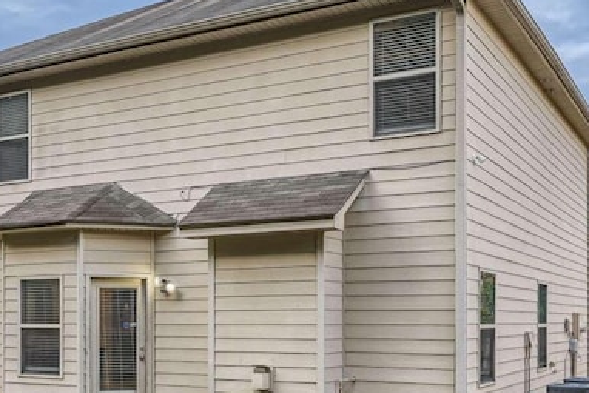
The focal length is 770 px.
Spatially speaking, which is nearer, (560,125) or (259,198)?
(259,198)

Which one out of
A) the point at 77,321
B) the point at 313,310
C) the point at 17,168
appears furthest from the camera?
the point at 17,168

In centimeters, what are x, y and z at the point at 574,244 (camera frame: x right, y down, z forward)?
(489, 84, 1382)

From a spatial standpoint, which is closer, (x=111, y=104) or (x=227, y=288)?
(x=227, y=288)

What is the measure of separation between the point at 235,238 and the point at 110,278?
1.94 metres

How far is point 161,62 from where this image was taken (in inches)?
374

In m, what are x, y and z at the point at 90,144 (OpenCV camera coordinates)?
(-2.68, -0.69, 10.00)

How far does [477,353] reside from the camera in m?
7.67

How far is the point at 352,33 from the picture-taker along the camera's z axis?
8195mm

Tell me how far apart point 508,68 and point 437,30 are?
6.37ft

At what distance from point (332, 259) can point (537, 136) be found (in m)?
4.66

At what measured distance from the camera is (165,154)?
9378 millimetres

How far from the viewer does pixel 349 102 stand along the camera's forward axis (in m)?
8.19

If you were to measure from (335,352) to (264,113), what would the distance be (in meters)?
2.80

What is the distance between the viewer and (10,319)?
9544 mm

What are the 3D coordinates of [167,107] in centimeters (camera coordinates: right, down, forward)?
(-156, -110, 941)

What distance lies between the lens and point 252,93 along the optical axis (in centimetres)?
880

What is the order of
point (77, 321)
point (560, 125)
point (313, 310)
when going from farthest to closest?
point (560, 125) → point (77, 321) → point (313, 310)

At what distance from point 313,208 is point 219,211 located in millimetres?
1180

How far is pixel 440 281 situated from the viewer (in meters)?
7.53

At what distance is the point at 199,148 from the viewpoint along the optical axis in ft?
29.9

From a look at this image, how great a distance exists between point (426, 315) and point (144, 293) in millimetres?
3524
